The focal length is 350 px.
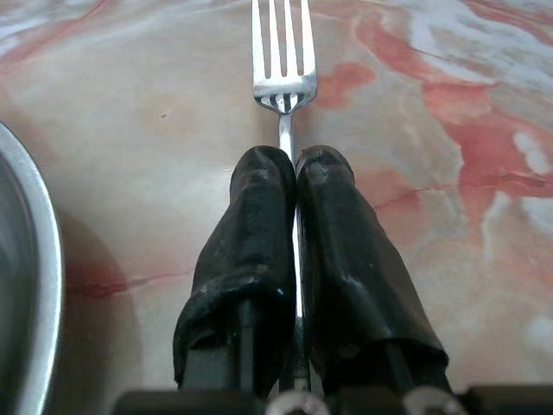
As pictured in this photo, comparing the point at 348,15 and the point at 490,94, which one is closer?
the point at 490,94

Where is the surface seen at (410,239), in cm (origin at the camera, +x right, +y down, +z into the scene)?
(4.4, 1.0, 10.8)

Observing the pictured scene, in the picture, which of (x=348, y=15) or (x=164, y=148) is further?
(x=348, y=15)

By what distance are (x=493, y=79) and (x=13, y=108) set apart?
0.212 metres

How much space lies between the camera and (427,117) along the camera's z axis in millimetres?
141

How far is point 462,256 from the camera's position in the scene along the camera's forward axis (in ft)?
0.344

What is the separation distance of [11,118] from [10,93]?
0.018 meters

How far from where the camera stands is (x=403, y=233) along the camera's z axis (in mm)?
109

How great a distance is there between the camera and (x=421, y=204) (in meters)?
0.115

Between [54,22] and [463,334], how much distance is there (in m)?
0.232

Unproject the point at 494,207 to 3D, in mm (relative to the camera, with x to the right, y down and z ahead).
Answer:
(76, 1, 115)

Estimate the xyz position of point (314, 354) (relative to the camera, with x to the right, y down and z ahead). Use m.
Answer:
(0.010, 0.035, 0.082)

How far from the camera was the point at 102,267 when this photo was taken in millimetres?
101

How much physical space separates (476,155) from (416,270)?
2.32 inches

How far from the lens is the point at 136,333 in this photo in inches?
3.55

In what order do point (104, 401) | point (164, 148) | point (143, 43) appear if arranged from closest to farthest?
point (104, 401), point (164, 148), point (143, 43)

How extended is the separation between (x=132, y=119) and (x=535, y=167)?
0.156 metres

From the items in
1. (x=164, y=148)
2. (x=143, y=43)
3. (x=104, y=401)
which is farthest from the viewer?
(x=143, y=43)

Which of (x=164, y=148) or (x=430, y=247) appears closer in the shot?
(x=430, y=247)

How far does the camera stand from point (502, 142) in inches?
5.27

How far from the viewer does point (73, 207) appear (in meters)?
0.113

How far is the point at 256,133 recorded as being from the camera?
0.131 metres

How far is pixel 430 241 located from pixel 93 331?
101 mm
